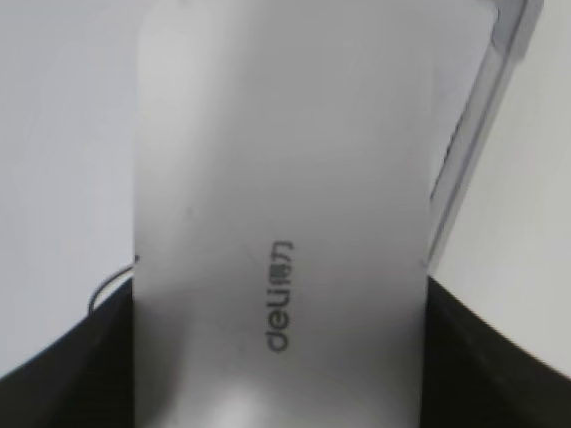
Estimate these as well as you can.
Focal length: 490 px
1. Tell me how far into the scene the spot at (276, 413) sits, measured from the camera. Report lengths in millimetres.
96 mm
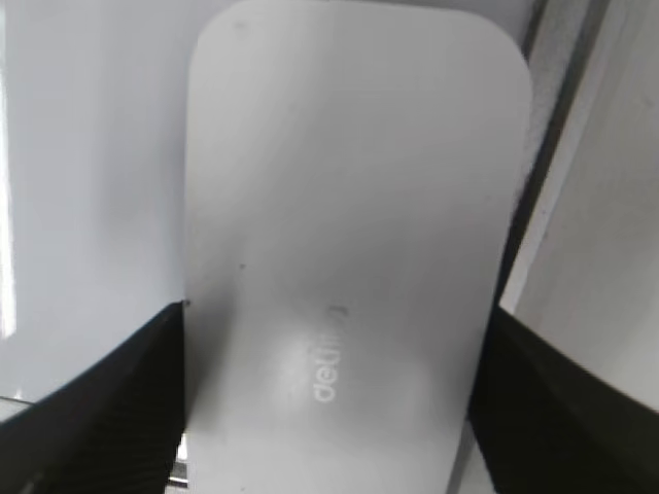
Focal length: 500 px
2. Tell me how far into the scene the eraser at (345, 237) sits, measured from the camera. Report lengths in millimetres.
95 mm
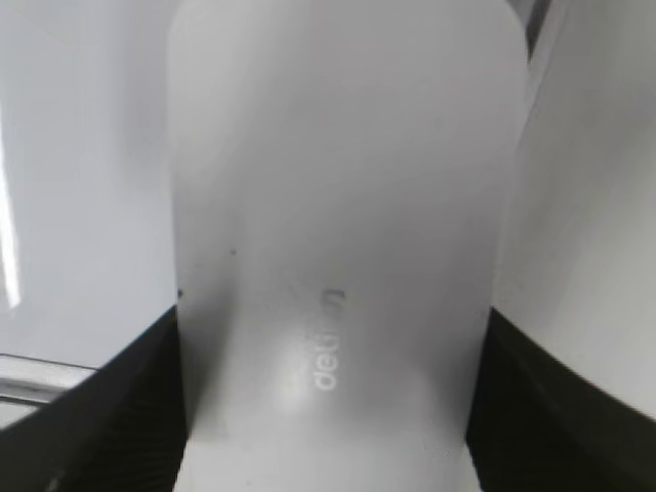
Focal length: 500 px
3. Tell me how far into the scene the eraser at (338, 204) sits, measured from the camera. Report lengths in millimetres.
90 mm
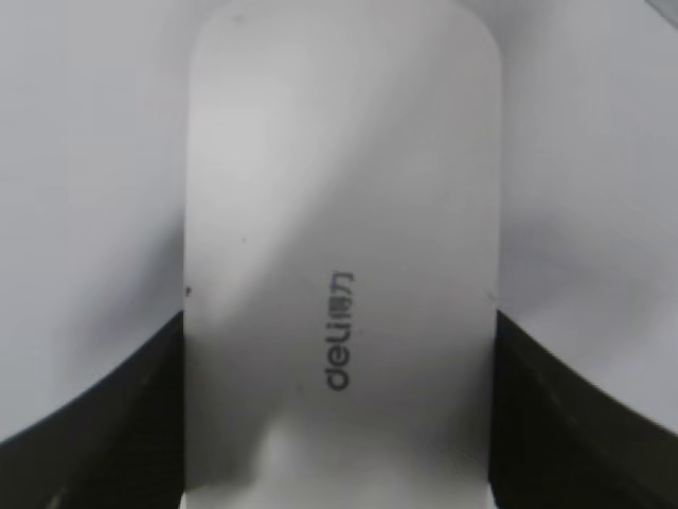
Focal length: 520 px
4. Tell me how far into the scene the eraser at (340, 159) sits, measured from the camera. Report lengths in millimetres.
95 mm
